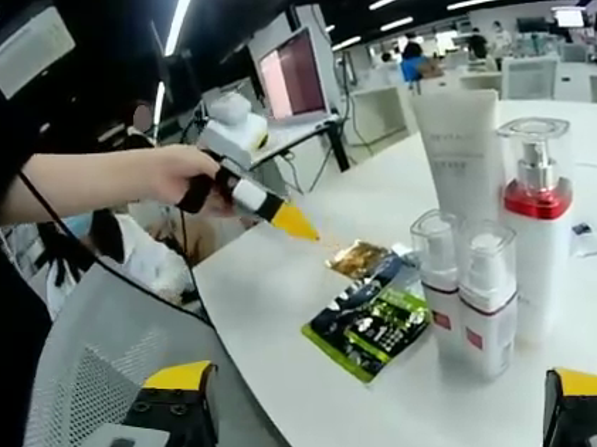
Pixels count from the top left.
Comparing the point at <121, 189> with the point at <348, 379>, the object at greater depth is the point at <121, 189>.
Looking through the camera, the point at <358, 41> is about 4439 mm away.
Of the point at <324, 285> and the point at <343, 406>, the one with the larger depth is the point at <324, 285>.
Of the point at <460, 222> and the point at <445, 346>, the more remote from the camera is the point at <445, 346>.
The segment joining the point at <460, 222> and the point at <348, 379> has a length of 161 mm.
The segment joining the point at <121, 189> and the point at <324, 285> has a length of 271 mm.
